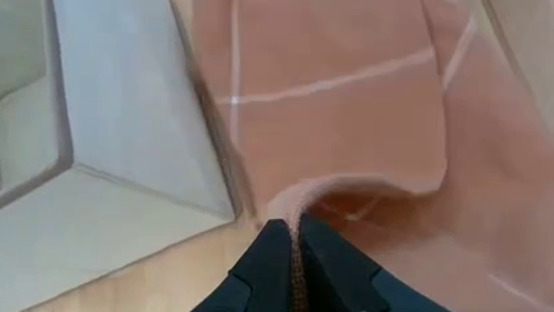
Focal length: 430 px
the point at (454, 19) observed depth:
33.3 cm
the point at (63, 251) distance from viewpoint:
30.8 cm
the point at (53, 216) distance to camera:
24.8 cm
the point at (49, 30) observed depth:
23.8 cm
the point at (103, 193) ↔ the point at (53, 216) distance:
3.6 cm
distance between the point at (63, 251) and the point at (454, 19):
34.5 cm
